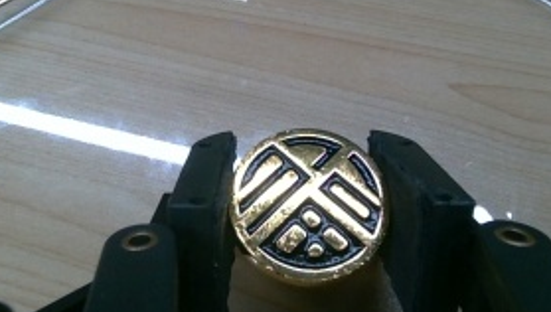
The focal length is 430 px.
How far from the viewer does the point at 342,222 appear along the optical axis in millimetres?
81

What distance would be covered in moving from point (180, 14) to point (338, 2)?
0.184ft

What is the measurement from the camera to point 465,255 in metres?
0.07

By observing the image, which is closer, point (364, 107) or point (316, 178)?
point (316, 178)

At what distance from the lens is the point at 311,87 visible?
13.5 cm

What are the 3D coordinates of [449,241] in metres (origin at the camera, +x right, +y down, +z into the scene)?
(0.028, 0.014, 0.072)

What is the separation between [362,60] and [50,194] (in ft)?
0.34

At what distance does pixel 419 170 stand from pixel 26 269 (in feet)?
0.32

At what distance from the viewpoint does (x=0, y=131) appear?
12.6 centimetres

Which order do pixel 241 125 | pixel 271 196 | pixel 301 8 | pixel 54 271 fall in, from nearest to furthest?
pixel 271 196, pixel 54 271, pixel 241 125, pixel 301 8

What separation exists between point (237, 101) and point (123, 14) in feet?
0.18

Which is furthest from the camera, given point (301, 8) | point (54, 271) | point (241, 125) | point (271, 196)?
point (301, 8)

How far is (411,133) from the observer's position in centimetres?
12.9

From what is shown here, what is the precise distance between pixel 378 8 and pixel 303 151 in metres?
0.09

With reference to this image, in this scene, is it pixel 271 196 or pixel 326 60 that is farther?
pixel 326 60

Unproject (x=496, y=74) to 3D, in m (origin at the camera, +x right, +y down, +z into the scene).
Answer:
(0.072, -0.027, 0.139)

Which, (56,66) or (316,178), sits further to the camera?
(56,66)

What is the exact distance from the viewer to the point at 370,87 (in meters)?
0.14

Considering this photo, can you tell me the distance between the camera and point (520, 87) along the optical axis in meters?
0.14

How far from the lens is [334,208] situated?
0.270ft

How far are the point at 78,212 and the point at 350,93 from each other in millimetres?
87

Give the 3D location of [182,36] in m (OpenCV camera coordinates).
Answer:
(-0.032, -0.041, 0.144)

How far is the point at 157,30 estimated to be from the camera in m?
0.14
